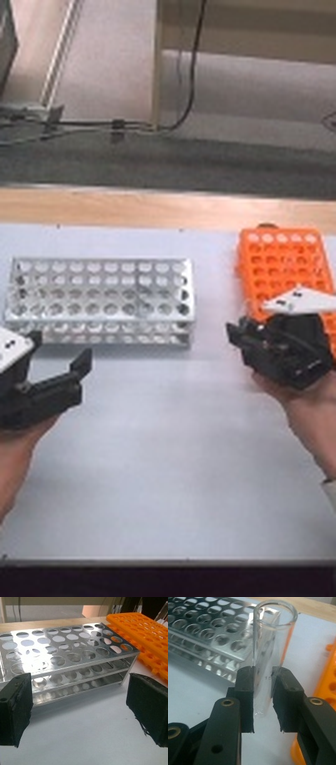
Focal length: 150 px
Prompt: Distance of the metal rack at (45, 656) from the lens?
Response: Around 18.6cm

Prompt: So how far away from us is the orange rack at (157, 642) in this picture?
Response: Around 33.8cm

Prompt: Estimate the camera's range to the surface at (91, 748).
Response: Around 19.3cm

Prompt: Work out how far the surface at (109, 616) is from the orange rack at (157, 642).
Response: Around 14.0cm

